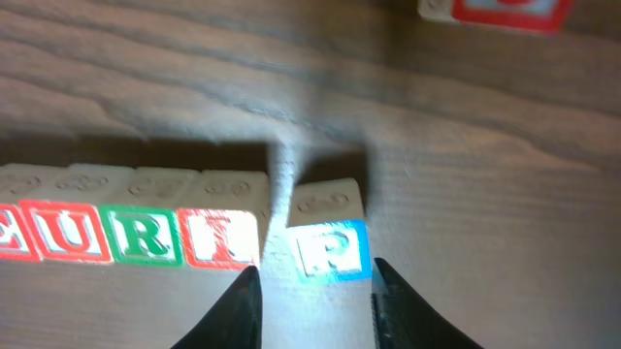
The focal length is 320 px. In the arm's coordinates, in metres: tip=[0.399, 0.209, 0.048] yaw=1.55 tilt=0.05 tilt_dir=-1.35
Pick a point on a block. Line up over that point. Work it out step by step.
Block: at (326, 231)
Where the gripper would land: (310, 236)
Offset right in the picture ≈ 0.006 m
Offset up in the picture ≈ 0.003 m
Picture right, in the arm's axes = (cos(yaw), sin(yaw)) = (cos(1.55), sin(1.55)) = (0.021, 1.000)
Picture up, in the arm's axes = (-sin(yaw), cos(yaw)) = (-1.000, 0.021)
Move = offset right · picture right + offset up · picture up = 0.006 · (0.021, 1.000) + 0.003 · (-1.000, 0.021) = (-0.003, 0.006) m
Target = tip + move = (0.399, 0.209) + (-0.003, 0.006) = (0.396, 0.215) m
Length of the move = √((-0.003)² + 0.006²) = 0.007 m
Lined up already (within 0.02 m)? 0.007 < 0.02, so yes
